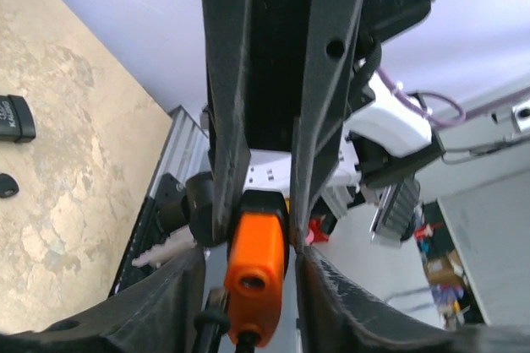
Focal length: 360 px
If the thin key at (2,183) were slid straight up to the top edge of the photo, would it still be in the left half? yes
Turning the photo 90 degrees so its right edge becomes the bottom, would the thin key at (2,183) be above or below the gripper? above
